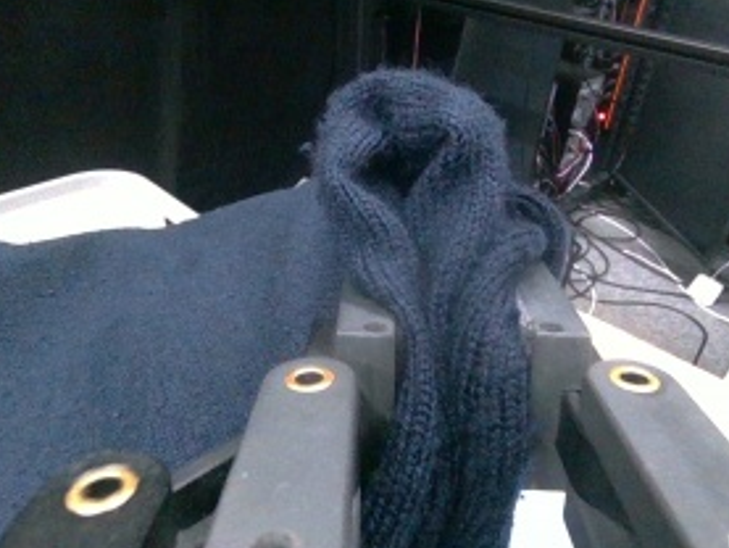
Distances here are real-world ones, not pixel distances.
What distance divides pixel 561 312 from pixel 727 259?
1.710 metres

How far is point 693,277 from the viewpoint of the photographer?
1558mm

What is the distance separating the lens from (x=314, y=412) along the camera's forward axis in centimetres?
6.7

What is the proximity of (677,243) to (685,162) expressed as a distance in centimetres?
24.5

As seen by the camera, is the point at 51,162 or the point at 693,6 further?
the point at 693,6

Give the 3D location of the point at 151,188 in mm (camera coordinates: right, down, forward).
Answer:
(-141, -57, 388)

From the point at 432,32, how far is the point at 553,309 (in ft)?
4.498

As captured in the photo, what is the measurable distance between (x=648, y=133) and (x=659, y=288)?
0.466 m

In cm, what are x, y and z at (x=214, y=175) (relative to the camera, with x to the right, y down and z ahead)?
(-32.4, -21.4, 125.9)

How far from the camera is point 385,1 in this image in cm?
126.7

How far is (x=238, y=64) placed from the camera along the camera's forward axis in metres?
1.184

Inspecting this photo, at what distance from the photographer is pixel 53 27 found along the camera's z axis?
3.008ft

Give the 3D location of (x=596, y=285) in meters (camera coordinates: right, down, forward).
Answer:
(0.657, 0.033, 1.588)

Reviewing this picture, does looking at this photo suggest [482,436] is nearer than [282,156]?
Yes

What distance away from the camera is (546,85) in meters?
1.354

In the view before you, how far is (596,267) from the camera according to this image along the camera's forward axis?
165.6 centimetres

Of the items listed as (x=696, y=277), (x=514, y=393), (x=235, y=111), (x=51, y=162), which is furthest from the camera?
(x=696, y=277)

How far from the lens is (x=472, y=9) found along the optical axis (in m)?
1.094

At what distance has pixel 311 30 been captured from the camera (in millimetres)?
1272

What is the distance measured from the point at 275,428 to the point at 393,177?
0.054 meters

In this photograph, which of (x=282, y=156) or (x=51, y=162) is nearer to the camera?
(x=51, y=162)

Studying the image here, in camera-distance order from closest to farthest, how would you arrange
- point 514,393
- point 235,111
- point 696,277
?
point 514,393 → point 235,111 → point 696,277

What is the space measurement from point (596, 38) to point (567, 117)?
77.0 cm
